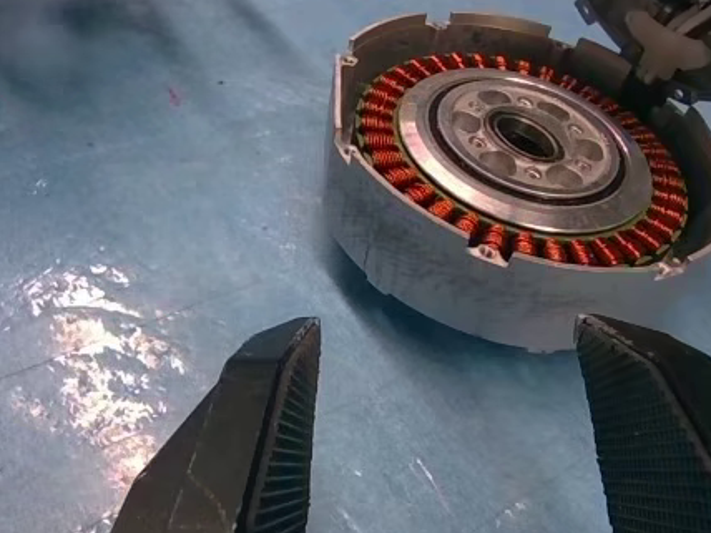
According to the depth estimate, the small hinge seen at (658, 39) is 15.8cm from the camera.
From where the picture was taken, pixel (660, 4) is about 15.4cm away.
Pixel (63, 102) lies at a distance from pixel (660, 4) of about 15.9cm.
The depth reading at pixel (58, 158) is 17.0cm.
